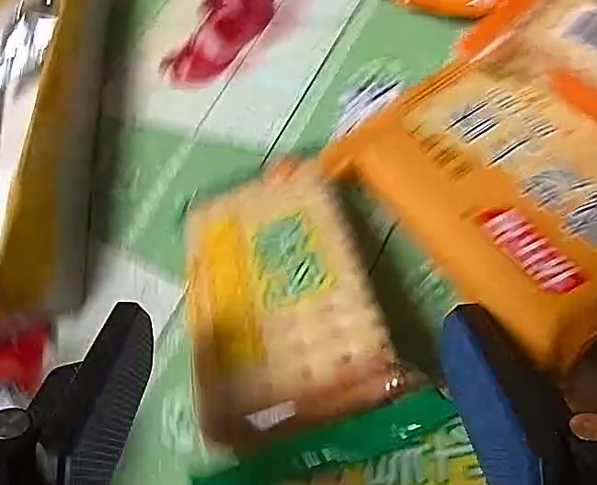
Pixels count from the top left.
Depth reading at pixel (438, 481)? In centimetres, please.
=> 11.4 cm
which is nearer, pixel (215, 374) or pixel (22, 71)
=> pixel (215, 374)
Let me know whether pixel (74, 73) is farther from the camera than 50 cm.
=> no
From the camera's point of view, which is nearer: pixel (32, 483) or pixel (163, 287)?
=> pixel (32, 483)
